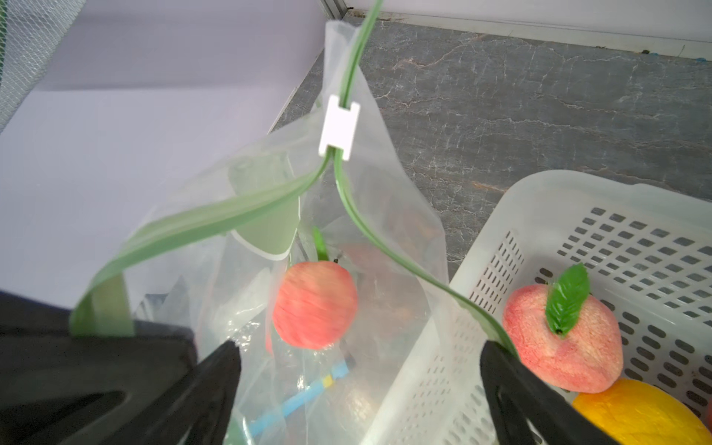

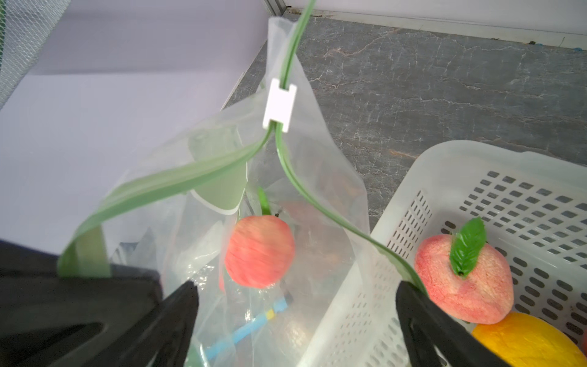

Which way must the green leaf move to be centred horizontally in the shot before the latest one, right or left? Left
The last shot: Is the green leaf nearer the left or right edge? Right
